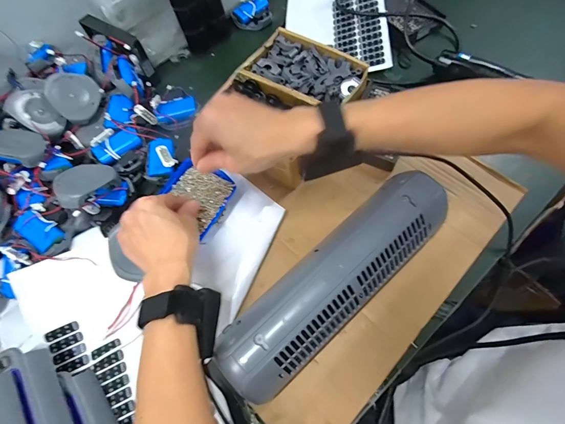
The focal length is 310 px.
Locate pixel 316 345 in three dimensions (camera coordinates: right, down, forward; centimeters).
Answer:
(3.5, 14.0, 32.6)

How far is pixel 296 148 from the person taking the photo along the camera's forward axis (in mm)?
287

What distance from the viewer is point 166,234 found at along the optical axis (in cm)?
31.5

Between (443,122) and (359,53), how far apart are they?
346 mm

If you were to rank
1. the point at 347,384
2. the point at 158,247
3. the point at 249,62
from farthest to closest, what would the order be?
the point at 249,62 → the point at 347,384 → the point at 158,247

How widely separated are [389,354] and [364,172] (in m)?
0.240

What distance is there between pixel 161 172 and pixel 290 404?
340 mm

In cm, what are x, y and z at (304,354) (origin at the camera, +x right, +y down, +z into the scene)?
(2.3, 14.6, 32.0)

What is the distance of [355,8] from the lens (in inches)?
22.44

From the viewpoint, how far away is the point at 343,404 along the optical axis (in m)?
0.338

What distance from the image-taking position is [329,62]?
46.9 centimetres

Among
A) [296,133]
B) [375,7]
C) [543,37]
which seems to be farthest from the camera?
[543,37]

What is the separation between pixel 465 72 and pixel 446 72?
0.027 metres

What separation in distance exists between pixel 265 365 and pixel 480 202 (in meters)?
0.340

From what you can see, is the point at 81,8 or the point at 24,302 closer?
the point at 24,302

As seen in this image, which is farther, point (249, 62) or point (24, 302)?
point (249, 62)

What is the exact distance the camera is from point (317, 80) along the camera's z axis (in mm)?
463

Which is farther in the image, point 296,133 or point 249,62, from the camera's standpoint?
point 249,62

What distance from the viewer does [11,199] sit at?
0.456m

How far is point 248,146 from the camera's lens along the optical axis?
11.39 inches

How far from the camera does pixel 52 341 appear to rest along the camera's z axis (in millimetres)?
385

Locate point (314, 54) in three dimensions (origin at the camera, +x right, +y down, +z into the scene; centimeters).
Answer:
(4.8, -23.6, 46.8)

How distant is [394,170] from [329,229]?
127 millimetres
